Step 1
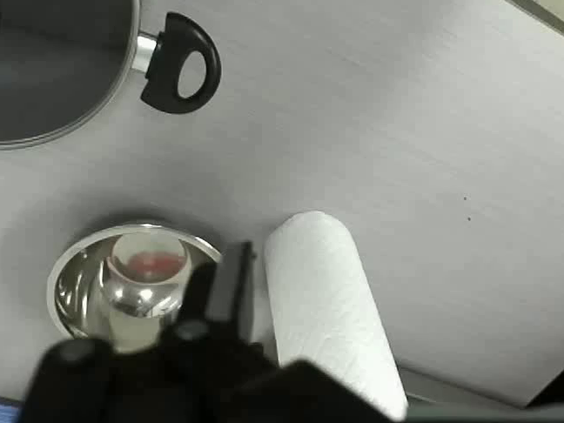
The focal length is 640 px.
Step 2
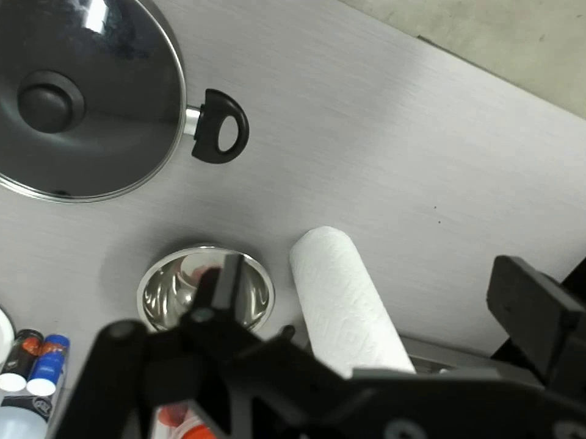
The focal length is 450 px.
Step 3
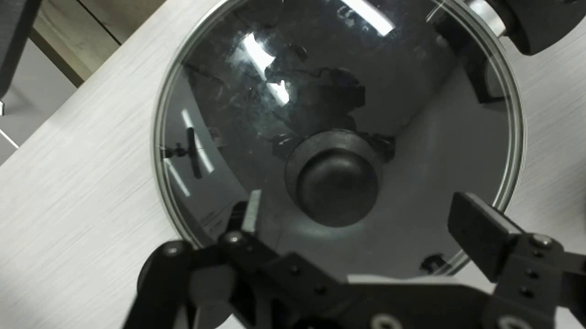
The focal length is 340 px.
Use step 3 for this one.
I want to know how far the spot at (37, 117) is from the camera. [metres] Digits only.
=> 0.901
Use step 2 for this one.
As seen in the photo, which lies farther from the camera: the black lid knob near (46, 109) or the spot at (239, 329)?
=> black lid knob near (46, 109)
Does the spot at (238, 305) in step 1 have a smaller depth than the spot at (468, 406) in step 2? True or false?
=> False.
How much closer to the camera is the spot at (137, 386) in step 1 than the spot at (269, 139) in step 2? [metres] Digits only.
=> 0.431
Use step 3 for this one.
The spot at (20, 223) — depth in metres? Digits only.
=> 0.358
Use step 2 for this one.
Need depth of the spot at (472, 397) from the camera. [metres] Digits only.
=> 0.092
